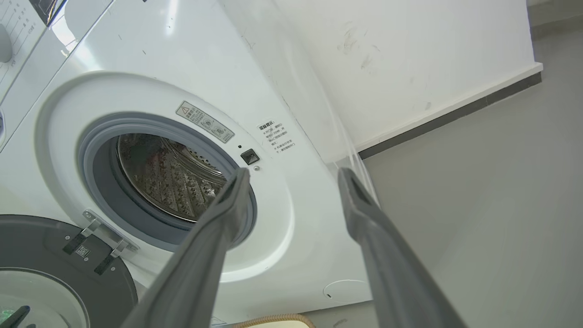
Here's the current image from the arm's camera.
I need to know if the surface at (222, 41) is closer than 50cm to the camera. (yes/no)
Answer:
Yes.
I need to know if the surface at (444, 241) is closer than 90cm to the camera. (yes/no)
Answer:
Yes.
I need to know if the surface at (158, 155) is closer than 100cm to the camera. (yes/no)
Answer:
Yes.
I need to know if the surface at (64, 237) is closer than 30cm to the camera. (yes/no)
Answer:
No.
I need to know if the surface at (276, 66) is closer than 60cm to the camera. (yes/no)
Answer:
Yes.
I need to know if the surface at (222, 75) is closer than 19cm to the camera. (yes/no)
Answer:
No.
